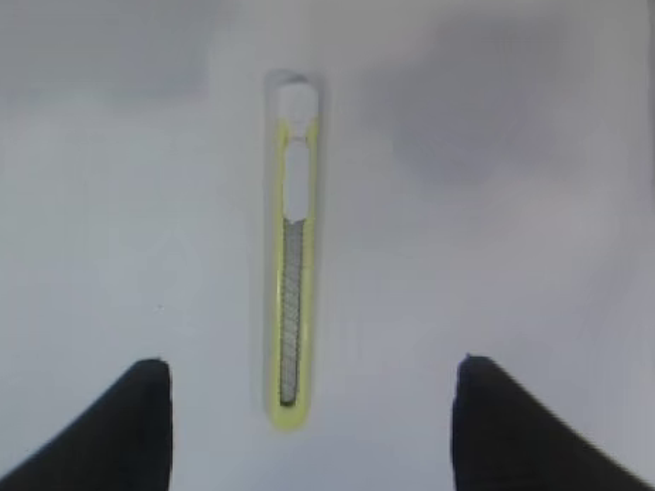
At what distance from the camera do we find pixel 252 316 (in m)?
0.259

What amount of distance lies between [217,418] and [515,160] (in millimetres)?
148

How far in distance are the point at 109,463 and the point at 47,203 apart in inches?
6.94

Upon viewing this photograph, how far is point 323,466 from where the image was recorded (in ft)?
0.893

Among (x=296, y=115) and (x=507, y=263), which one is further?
(x=507, y=263)

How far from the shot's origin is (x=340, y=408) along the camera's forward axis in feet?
0.884

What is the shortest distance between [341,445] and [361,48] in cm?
15.0

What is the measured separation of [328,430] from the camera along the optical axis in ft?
0.886

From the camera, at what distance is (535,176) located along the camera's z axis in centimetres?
26.6

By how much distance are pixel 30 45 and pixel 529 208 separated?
0.189 m

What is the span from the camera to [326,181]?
255 millimetres

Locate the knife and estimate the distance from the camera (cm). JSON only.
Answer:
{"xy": [293, 255], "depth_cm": 25.6}

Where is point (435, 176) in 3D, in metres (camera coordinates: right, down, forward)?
(0.040, -0.026, 0.261)

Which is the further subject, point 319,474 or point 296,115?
point 319,474

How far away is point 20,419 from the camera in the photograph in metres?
0.253

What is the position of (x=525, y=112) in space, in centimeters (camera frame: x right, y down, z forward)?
(7.4, -5.0, 26.2)

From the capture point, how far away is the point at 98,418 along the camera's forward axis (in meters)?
0.095
